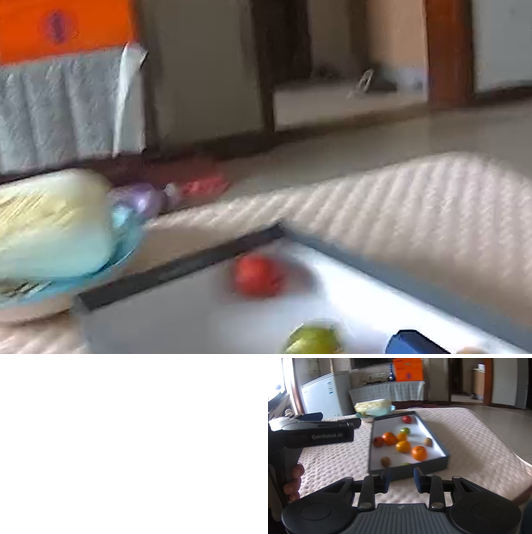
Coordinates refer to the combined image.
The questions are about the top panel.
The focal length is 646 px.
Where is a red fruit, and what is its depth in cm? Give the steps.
Pixel: (257, 276)
Edges: (230, 276), (286, 276)
Apparent span = 286 − 230 = 56 px
Real span ≈ 4.0 cm
Distance from the camera = focal length × real span / apparent span = 646 × 4.0 / 56 = 46.1 cm
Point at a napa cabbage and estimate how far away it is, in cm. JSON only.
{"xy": [9, 235], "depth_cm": 48.8}
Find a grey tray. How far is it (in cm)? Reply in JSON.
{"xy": [383, 290], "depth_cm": 39.3}
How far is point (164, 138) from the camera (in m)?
2.290
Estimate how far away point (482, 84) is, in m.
2.613
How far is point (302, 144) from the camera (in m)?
2.505
